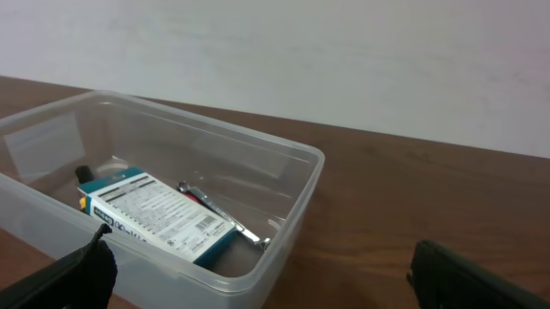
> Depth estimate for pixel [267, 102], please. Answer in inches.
24.3 in.
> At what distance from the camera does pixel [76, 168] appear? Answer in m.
0.385 m.
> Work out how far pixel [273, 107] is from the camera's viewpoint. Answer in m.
0.622 m.
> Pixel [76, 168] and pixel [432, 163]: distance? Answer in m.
0.538 m.
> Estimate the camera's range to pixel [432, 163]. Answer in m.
0.529 m.
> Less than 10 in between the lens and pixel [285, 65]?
Nope.
